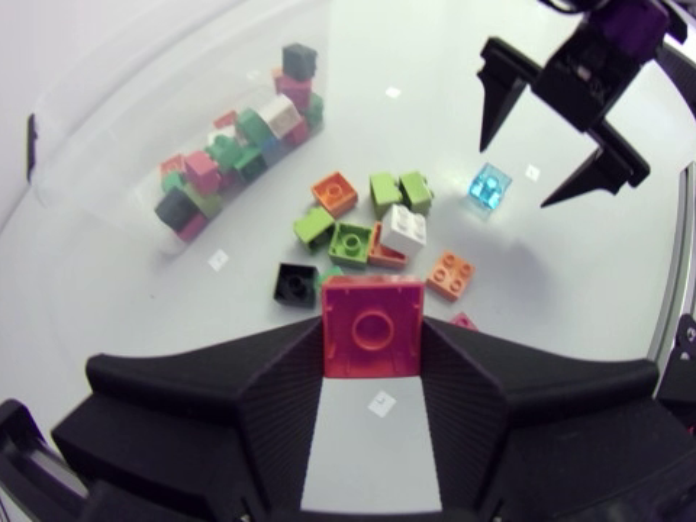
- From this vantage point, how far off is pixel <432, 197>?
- 28.3 cm.
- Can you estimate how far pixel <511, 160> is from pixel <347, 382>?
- 28.4 cm.
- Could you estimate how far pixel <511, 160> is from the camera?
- 32.0 cm.
